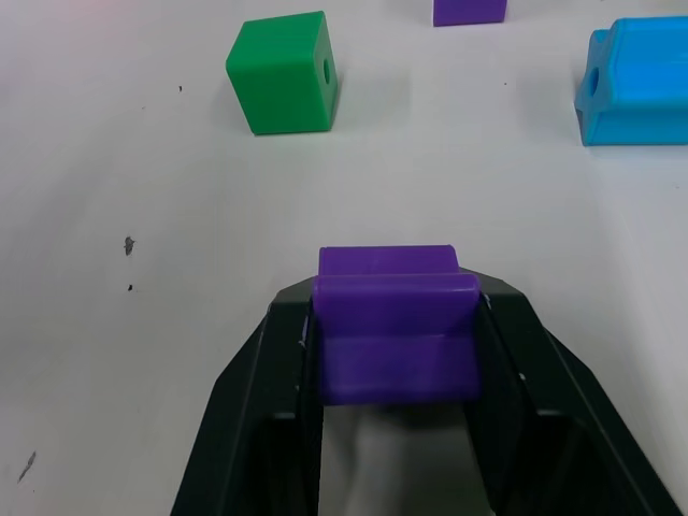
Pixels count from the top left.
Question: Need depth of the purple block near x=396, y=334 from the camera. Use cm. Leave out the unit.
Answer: 7.9

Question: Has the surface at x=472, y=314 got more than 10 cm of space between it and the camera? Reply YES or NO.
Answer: NO

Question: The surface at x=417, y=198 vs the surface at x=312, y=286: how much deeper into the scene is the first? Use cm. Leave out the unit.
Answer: 4.9

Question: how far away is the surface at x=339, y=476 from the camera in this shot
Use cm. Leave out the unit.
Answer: 8.4

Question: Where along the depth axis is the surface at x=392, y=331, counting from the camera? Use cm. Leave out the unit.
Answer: 7.9

